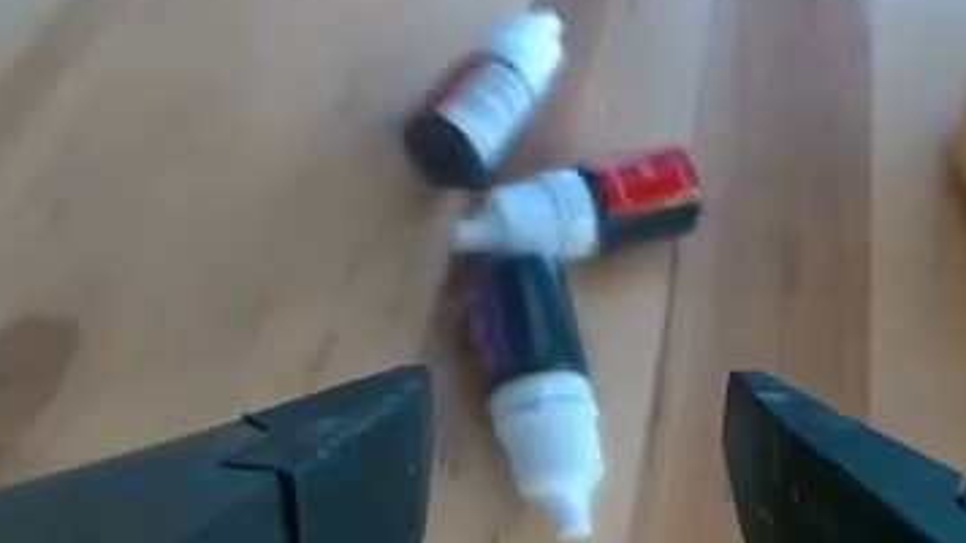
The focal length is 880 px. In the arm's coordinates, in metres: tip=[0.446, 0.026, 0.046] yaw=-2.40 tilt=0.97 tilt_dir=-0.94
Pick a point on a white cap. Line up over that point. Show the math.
White cap: pixel (541, 403)
Going straight down, the gripper lands at: (530, 515)
Error right in the image ≈ 0.000 m
Error up in the image ≈ 0.016 m
Image right, in the arm's axes = (cos(yaw), sin(yaw)) = (cos(-2.40), sin(-2.40)) = (-0.737, -0.675)
Image up, in the arm's axes = (-sin(yaw), cos(yaw)) = (0.675, -0.737)
Move = error right × image right + error up × image up = 0.000 × (-0.737, -0.675) + 0.016 × (0.675, -0.737) = (0.011, -0.012) m
Goal = tip + move = (0.446, 0.026) + (0.011, -0.012) = (0.457, 0.014) m
Length of the move = √(0.011² + (-0.012)²) = 0.016 m
Lined up before moving (within 0.02 m)? 0.016 < 0.02, so yes
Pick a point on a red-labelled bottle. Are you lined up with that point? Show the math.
Red-labelled bottle: pixel (603, 207)
Going straight down, the gripper lands at: (530, 515)
Error right in the image ≈ 0.012 m
Error up in the image ≈ 0.056 m
Image right, in the arm's axes = (cos(yaw), sin(yaw)) = (cos(-2.40), sin(-2.40)) = (-0.737, -0.675)
Image up, in the arm's axes = (-sin(yaw), cos(yaw)) = (0.675, -0.737)
Move = error right × image right + error up × image up = 0.012 × (-0.737, -0.675) + 0.056 × (0.675, -0.737) = (0.029, -0.049) m
Goal = tip + move = (0.446, 0.026) + (0.029, -0.049) = (0.475, -0.023) m
Length of the move = √(0.029² + (-0.049)²) = 0.057 m
Lined up (within 0.02 m)? 0.057 ≥ 0.02, so no
